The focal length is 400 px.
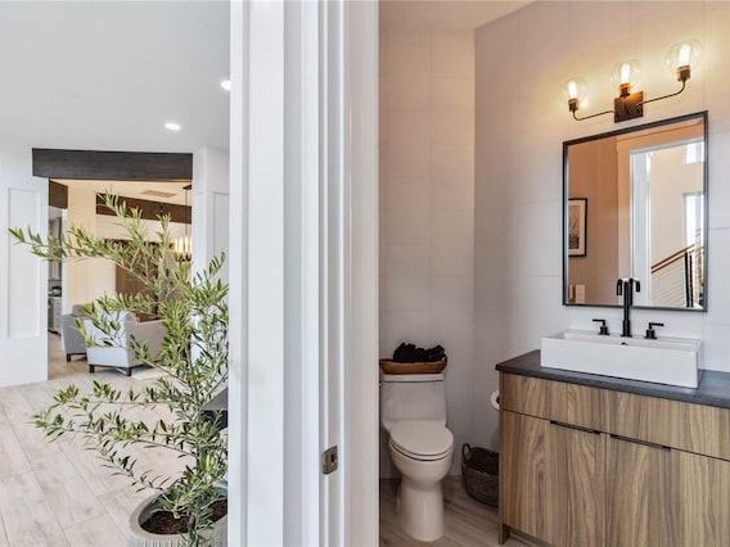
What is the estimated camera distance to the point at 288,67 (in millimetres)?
805

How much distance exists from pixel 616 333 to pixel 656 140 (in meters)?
0.95

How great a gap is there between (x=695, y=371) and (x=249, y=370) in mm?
1589

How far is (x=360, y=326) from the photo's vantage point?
2.96 feet

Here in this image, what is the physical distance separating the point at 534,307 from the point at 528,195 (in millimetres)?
643

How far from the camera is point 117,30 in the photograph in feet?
7.63

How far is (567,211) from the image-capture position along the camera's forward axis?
84.2 inches

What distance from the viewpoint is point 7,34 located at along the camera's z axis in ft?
7.78

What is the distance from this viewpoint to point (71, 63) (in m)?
2.71

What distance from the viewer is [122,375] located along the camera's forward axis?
4.98m

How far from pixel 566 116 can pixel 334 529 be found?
7.38ft

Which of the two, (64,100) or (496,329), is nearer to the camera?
(496,329)

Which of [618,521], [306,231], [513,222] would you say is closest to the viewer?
[306,231]

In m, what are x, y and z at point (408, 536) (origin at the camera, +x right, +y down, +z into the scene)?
(0.21, 1.27, 1.94)

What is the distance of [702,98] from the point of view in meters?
1.76

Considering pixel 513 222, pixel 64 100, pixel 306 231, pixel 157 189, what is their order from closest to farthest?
pixel 306 231, pixel 513 222, pixel 64 100, pixel 157 189

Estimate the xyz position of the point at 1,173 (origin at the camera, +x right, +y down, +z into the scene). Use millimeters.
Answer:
(-3906, -1072, 4402)

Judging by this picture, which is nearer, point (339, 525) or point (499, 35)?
point (339, 525)

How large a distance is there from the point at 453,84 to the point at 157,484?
3085 mm

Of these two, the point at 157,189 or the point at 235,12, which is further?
the point at 157,189

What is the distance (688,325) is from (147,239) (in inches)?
84.9

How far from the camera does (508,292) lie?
238 centimetres

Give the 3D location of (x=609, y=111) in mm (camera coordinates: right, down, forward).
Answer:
(1246, -827, 2019)
